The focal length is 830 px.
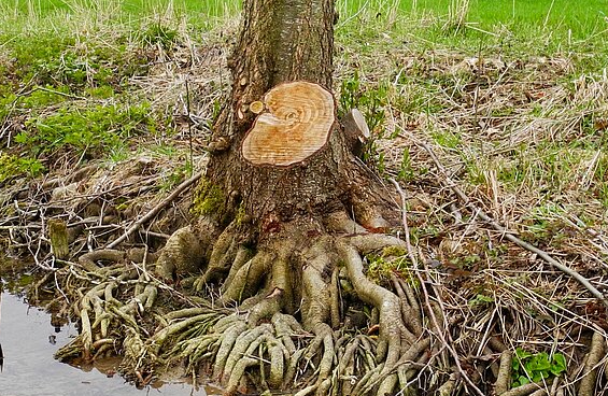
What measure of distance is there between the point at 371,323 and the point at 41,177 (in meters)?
3.82

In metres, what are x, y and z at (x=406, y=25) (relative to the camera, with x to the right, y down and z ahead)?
(1.22, -2.07, 9.90)

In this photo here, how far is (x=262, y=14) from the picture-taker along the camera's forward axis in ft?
15.8

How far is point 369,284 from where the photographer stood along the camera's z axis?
15.2 ft

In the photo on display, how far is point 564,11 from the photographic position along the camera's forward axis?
12.4 m

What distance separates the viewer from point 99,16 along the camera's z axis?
10326 millimetres

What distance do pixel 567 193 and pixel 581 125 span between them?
157 centimetres

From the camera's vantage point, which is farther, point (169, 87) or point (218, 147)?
point (169, 87)

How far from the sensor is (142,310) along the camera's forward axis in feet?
16.5

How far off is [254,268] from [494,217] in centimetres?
150

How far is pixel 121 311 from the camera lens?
4.97m

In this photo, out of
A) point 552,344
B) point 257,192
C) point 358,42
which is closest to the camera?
point 552,344

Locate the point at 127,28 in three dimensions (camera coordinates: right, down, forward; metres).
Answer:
(-2.17, -2.09, 10.01)

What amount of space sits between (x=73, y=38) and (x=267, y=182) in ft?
18.5

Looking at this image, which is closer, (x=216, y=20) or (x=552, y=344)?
(x=552, y=344)

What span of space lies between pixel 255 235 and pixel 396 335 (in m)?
1.17

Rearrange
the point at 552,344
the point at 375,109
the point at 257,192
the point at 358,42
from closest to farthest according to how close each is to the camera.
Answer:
the point at 552,344, the point at 257,192, the point at 375,109, the point at 358,42

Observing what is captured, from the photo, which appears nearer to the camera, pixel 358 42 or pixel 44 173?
pixel 44 173

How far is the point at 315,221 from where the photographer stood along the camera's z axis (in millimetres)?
5053

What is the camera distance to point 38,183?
705cm

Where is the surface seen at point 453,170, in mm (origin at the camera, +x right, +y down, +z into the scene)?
(1050, -196, 5889)

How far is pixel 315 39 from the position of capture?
4853 millimetres

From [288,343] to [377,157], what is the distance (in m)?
1.82
